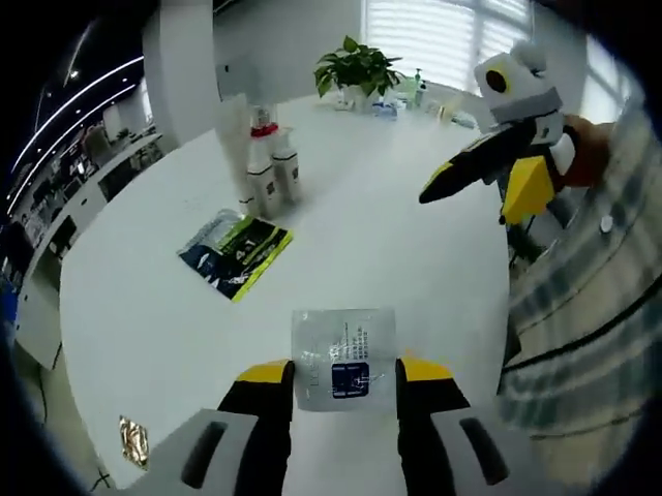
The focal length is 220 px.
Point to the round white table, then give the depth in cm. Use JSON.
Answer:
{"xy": [155, 300], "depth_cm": 21.7}

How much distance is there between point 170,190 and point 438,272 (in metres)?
0.597

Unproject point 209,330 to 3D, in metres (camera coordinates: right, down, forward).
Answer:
(-0.142, 0.076, 0.198)

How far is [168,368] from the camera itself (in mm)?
161

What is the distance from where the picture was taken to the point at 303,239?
28.2 centimetres

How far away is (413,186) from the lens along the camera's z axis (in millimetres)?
374

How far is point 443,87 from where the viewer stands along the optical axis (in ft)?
4.504

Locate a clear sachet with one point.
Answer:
(343, 357)

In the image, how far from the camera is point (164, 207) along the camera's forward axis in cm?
35.4

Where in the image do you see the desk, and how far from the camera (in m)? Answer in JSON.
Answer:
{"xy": [393, 248], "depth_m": 0.272}

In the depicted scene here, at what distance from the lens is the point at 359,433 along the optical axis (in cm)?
14.0

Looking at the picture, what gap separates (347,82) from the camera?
0.717 meters

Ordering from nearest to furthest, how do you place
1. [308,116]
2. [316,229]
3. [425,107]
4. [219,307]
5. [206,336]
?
[206,336] < [219,307] < [316,229] < [308,116] < [425,107]

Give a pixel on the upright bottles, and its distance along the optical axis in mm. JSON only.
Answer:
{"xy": [266, 165], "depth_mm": 251}

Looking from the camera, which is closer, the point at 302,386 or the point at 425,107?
the point at 302,386

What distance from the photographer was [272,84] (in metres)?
2.025

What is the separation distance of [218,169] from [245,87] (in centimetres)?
296.3

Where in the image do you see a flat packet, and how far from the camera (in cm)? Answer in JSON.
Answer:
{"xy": [235, 251], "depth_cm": 26.9}

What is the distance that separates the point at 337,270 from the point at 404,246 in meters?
0.095

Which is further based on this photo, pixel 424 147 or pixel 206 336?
pixel 424 147

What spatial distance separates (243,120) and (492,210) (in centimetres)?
45.1

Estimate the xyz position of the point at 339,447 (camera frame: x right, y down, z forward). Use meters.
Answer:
(-0.001, 0.156, 0.131)
